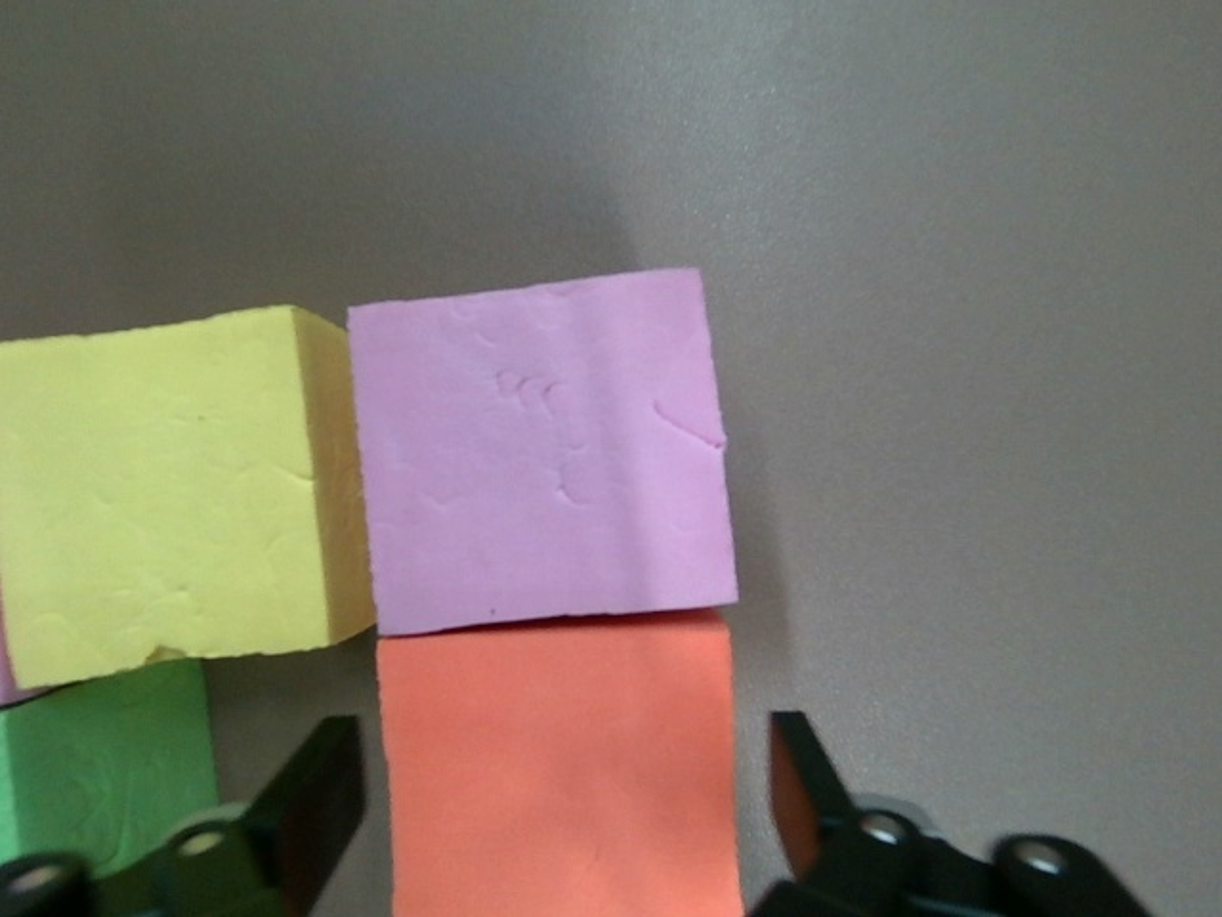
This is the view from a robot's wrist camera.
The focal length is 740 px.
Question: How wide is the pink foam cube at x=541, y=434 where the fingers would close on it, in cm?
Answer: Approximately 6.3 cm.

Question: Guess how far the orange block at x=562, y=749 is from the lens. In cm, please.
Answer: Approximately 12.6 cm.

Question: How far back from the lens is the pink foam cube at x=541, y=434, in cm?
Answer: Approximately 12.9 cm.

